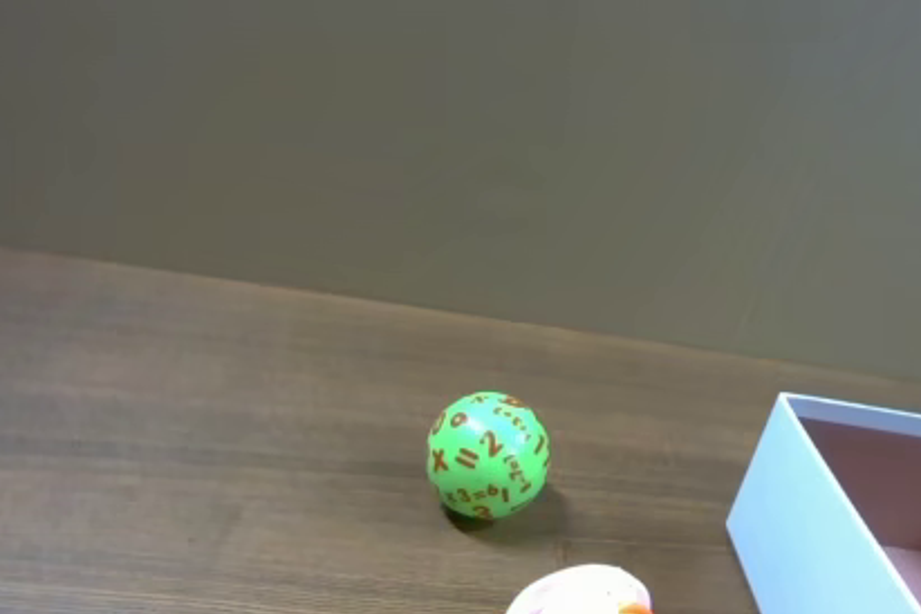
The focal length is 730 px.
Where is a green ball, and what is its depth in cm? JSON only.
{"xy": [489, 447], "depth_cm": 35.2}
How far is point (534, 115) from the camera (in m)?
0.532
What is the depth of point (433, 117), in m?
0.527
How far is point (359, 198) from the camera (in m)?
0.553
